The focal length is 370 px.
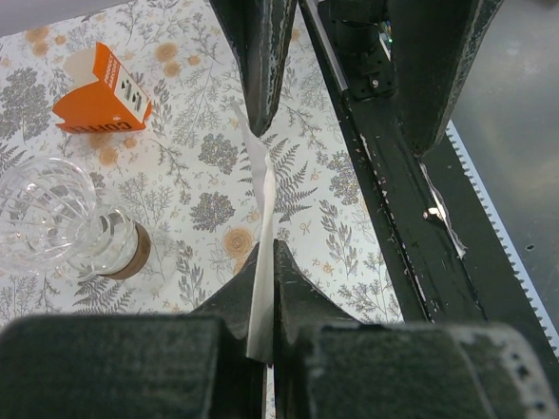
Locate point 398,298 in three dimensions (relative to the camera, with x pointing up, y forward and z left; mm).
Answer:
(-110, 461, -147)

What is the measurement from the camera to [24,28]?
713 millimetres

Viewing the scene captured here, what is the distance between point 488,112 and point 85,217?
0.526 m

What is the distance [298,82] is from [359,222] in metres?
0.242

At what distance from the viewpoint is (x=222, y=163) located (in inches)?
21.28

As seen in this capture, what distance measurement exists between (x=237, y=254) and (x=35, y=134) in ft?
1.308

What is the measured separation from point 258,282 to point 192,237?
0.425 m

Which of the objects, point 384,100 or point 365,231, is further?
point 384,100

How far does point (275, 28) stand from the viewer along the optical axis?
9.9cm

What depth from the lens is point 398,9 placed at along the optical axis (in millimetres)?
144

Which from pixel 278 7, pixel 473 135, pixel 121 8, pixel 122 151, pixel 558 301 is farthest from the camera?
pixel 121 8

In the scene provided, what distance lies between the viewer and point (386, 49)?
0.558 metres

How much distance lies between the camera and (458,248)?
462 mm

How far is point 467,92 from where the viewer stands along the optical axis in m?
0.532

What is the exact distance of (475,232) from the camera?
46.6 cm

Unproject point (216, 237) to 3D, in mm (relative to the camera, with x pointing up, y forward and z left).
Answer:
(-37, 506, 86)

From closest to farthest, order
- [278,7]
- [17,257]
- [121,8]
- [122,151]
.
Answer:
[278,7]
[17,257]
[122,151]
[121,8]

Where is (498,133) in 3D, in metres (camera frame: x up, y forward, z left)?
(0.104, 0.507, -0.300)

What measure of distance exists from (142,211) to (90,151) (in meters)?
0.141

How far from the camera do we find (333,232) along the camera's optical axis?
19.33 inches

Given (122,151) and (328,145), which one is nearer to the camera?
(328,145)

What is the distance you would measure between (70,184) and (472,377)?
14.38 inches

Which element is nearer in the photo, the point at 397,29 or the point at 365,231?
the point at 397,29
